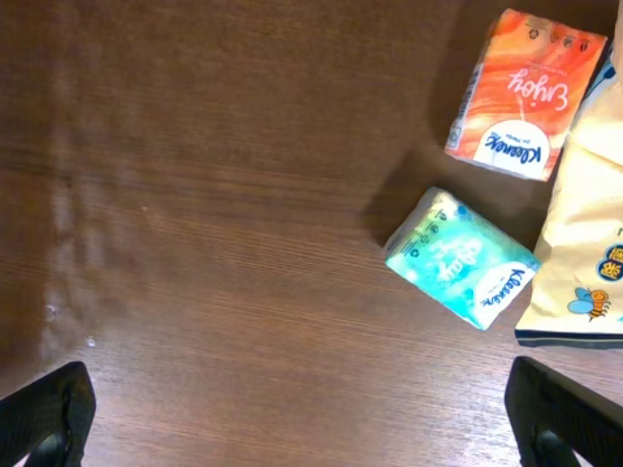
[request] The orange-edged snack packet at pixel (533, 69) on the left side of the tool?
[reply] No.
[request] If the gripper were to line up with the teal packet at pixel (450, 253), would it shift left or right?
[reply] Right.
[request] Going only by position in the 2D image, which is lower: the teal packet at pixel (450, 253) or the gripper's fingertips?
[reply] The gripper's fingertips.
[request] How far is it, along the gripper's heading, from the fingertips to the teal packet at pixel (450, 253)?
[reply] Around 137 millimetres.
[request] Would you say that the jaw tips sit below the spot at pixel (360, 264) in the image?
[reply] Yes.
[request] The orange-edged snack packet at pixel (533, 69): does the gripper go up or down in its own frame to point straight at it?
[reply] Up.
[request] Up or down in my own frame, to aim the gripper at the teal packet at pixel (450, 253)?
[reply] Down.
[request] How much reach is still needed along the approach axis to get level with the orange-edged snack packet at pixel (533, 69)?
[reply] Around 154 millimetres.
